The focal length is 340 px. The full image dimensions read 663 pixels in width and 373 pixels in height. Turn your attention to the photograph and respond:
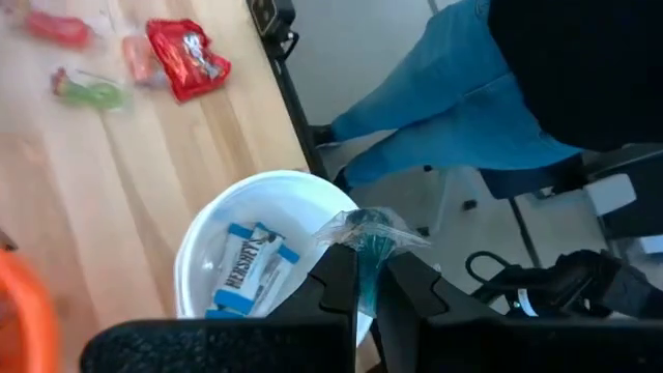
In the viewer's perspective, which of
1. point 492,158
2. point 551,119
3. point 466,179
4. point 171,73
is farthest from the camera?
point 466,179

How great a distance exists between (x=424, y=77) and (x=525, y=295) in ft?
1.618

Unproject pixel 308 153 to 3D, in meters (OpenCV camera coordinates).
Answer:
(-0.031, -0.043, 0.402)

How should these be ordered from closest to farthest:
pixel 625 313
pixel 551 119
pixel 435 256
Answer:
1. pixel 625 313
2. pixel 551 119
3. pixel 435 256

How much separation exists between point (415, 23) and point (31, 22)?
206.9 centimetres

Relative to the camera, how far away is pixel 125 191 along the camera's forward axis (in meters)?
0.298

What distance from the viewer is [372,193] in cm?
146.8

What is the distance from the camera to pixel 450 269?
161.0 cm

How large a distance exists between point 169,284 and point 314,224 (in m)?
0.140

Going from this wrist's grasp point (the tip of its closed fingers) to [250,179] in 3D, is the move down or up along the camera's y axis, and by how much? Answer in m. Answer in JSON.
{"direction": "up", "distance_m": 0.026}

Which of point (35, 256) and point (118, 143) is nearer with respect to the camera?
point (35, 256)

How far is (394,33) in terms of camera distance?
1884mm

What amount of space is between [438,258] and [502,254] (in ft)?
1.680

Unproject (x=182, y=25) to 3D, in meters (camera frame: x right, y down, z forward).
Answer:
(-0.157, -0.170, 0.345)

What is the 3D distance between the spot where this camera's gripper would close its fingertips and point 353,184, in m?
1.133

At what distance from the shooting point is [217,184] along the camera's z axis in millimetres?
340

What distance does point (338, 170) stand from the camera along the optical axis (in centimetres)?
131.0

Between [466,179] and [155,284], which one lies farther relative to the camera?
[466,179]

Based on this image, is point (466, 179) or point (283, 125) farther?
point (466, 179)

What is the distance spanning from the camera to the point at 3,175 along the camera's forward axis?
0.852 ft

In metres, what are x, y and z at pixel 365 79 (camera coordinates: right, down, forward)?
(0.153, -0.552, 1.675)

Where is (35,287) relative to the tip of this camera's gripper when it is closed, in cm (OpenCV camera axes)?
(-14.8, 2.6, 4.4)

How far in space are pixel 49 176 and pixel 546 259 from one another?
7.920 ft

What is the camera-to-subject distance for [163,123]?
328 millimetres

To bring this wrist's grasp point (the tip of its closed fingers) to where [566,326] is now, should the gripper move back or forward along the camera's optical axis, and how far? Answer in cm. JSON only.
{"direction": "back", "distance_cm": 7.4}

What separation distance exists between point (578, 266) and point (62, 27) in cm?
59.4

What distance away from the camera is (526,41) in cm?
52.2
